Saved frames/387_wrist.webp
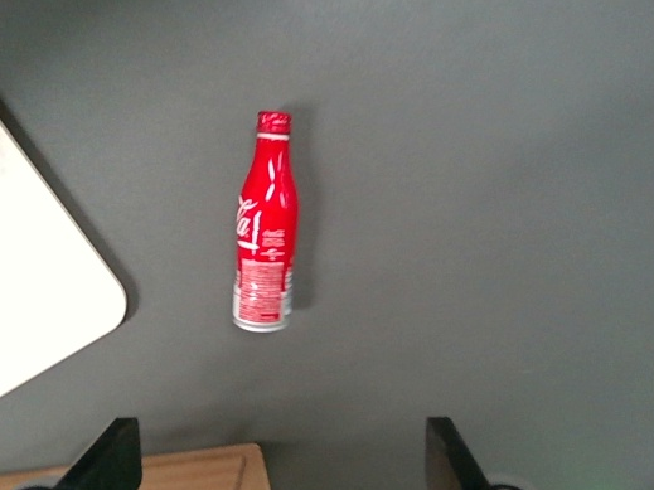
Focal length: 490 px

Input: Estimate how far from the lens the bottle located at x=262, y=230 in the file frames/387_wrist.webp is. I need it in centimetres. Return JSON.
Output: {"value_cm": 39.8}
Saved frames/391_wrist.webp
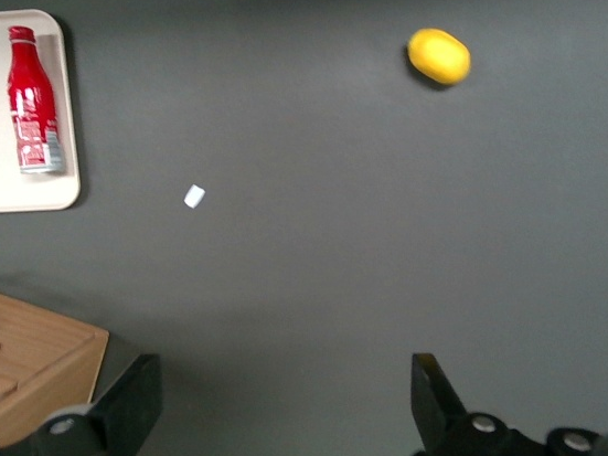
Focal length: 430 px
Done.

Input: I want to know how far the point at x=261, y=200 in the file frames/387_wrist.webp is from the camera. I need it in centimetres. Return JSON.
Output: {"value_cm": 39.4}
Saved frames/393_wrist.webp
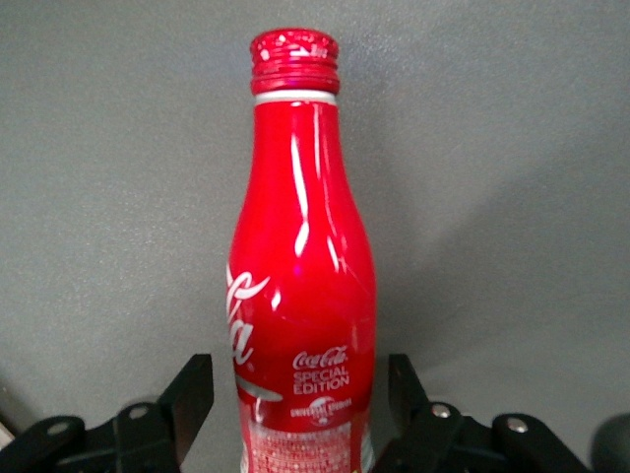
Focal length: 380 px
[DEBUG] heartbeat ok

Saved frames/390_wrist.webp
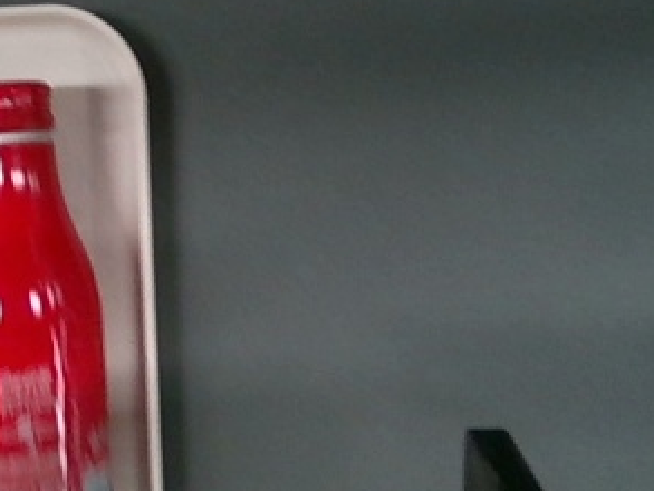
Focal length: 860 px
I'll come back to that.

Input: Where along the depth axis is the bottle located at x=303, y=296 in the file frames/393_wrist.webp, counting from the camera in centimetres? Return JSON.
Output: {"value_cm": 10.9}
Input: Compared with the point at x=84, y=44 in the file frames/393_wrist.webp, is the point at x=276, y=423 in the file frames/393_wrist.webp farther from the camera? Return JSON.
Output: {"value": false}
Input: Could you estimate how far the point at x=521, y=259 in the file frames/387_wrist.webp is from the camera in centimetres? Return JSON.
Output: {"value_cm": 46.4}
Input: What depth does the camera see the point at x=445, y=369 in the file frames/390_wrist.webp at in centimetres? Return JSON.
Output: {"value_cm": 33.6}
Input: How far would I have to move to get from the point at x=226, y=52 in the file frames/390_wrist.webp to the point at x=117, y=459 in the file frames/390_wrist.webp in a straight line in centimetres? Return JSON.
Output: {"value_cm": 16.2}
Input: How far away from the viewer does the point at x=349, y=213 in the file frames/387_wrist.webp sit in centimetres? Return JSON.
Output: {"value_cm": 44.9}
